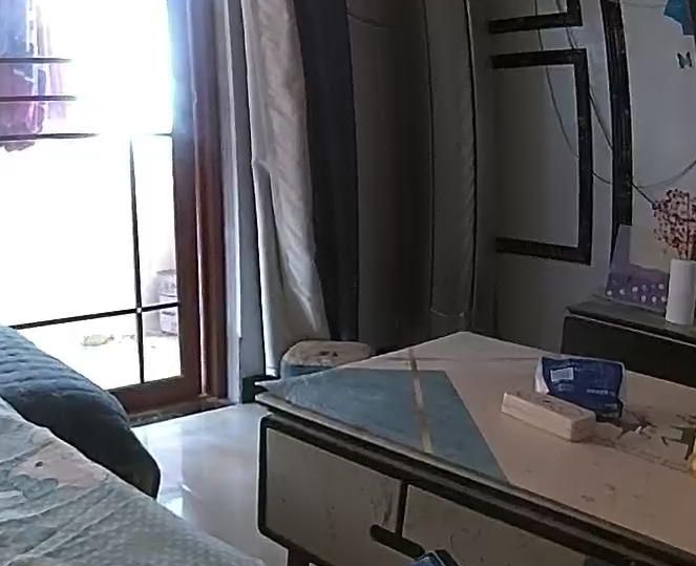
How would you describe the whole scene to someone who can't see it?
This is a dim indoor room lit by strong daylight coming through a wood-framed glass door on the left, with tall curtains hanging next to it. A low table with drawers and a blue and pale patterned top stands on the right, holding a blue packet and a white box-shaped item. Behind it, a white vase of reddish-pink flowers sits on a dark cabinet against a wall with dark trim, and part of a quilted seat shows at the lower left.
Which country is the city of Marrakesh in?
Morocco
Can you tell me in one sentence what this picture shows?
It shows a living room with a low table, part of a covered sofa, and a bright glass door beside long curtains.
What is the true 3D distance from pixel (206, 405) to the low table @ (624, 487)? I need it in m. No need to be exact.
Around 1.8m.
